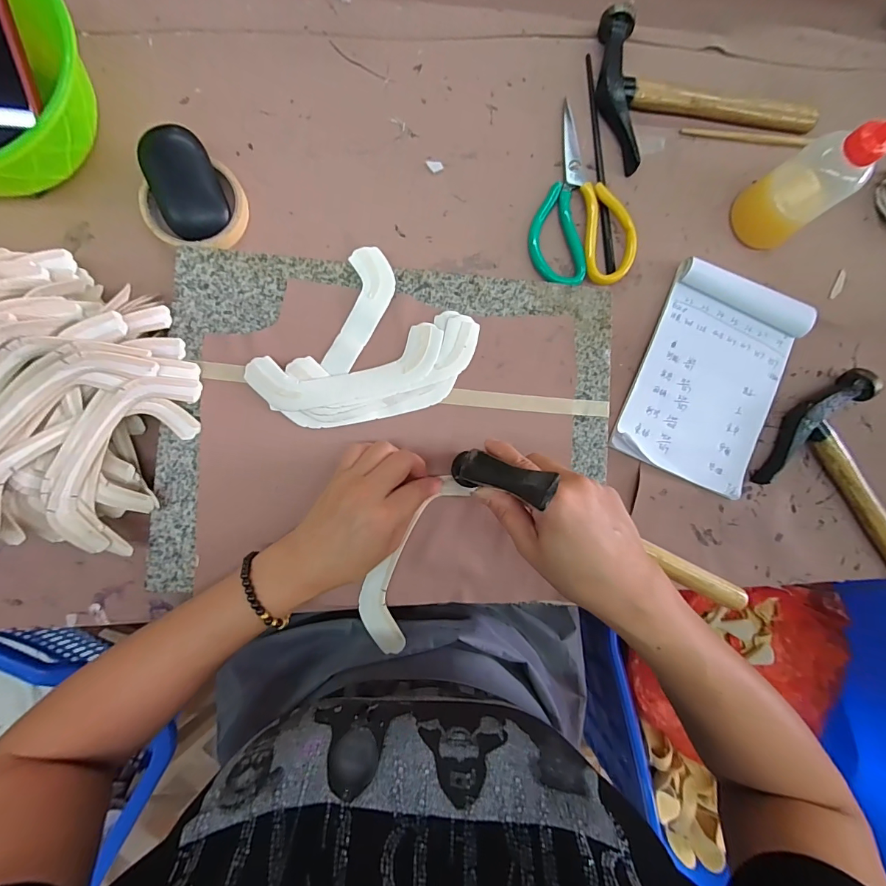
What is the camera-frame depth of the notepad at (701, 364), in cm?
41.5
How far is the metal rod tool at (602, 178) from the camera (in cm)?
42.4
